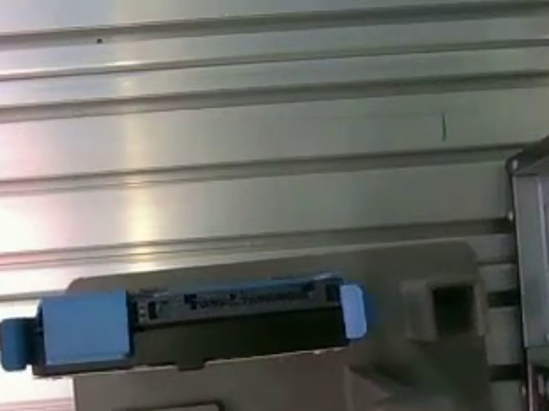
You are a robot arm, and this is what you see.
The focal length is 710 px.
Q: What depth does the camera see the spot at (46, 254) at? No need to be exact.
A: 377 millimeters.
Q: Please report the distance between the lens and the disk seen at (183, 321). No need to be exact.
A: 219 millimeters.
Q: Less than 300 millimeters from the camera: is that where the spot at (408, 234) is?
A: No.
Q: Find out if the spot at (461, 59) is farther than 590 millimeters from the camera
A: No.
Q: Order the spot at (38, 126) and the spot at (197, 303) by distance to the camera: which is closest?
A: The spot at (197, 303).
